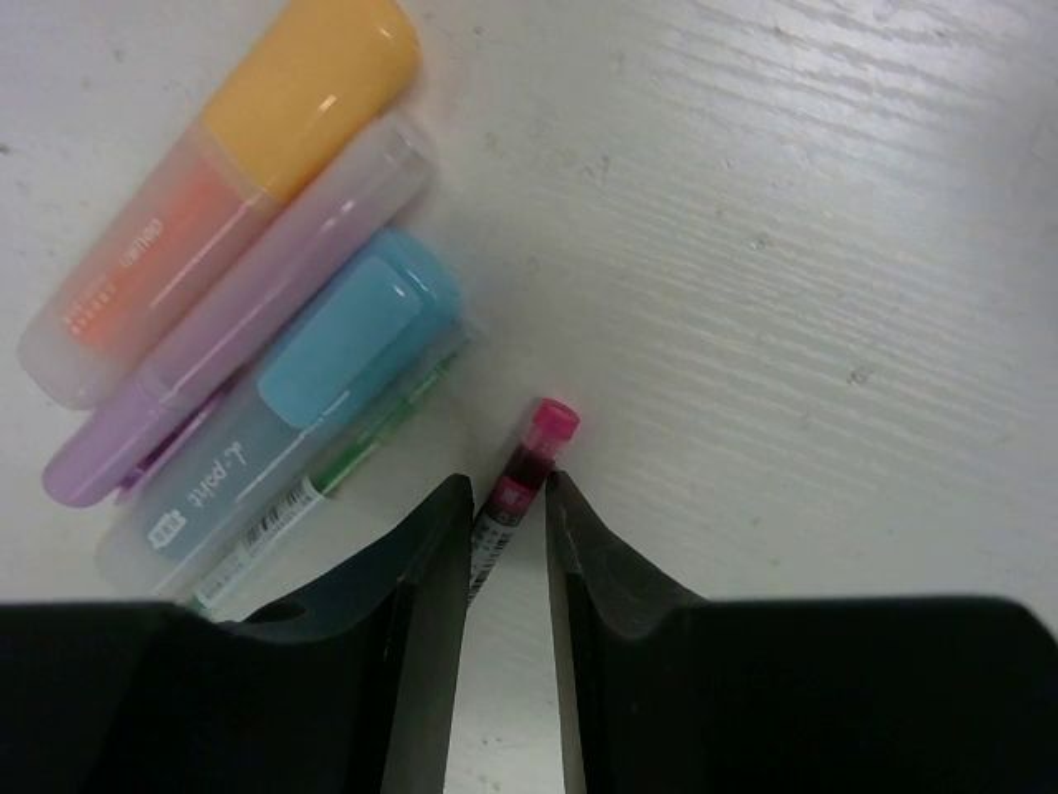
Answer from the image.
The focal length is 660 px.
* **the orange highlighter at pixel 333,62 to the blue pen at pixel 390,301 straight line (cm):** 4.3
* **the blue pen at pixel 390,301 grip opening (cm):** 2.2
* **viewer distance to the orange highlighter at pixel 333,62 (cm):** 11.3
* **the blue pen at pixel 390,301 distance from lens (cm):** 12.7
